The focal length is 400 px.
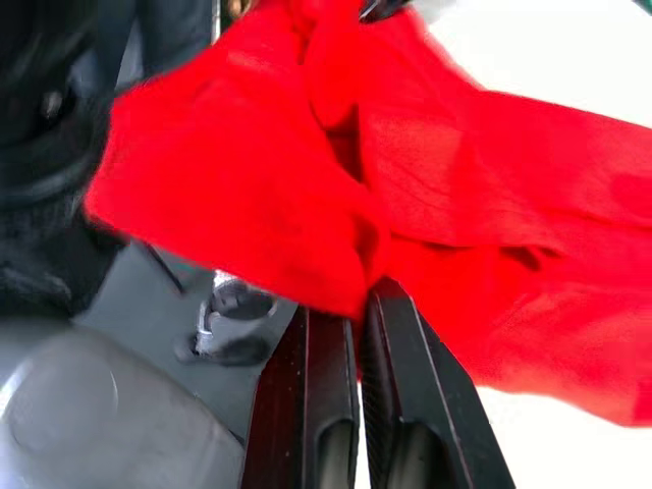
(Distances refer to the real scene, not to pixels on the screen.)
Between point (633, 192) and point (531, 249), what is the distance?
0.091 metres

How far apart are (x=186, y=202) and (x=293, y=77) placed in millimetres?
60

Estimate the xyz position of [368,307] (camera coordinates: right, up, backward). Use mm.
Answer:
(8, -12, -72)

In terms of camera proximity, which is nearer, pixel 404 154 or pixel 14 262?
pixel 404 154

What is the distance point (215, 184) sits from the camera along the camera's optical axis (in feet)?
0.236

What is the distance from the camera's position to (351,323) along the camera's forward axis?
7.1cm

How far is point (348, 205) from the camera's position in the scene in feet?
0.270

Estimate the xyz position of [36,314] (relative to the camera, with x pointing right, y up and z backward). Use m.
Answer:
(-0.163, -0.041, -0.222)

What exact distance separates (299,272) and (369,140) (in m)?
0.063

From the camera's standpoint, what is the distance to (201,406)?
304 millimetres

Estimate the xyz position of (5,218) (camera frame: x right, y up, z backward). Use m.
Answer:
(-0.153, 0.011, -0.187)

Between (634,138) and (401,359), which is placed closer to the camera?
(401,359)

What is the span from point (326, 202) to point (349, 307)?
0.070ft

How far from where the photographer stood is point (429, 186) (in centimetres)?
12.5

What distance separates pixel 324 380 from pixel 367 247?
3.1cm

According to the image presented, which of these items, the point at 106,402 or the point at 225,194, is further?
the point at 106,402

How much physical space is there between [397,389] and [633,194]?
0.186m

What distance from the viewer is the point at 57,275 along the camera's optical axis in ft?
0.731

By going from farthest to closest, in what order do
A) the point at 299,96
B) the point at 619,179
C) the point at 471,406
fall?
the point at 619,179
the point at 299,96
the point at 471,406

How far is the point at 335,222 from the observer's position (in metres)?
0.079

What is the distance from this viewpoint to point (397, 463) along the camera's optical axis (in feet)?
0.202

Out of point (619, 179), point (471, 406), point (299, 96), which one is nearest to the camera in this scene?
point (471, 406)

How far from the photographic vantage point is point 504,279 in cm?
12.8
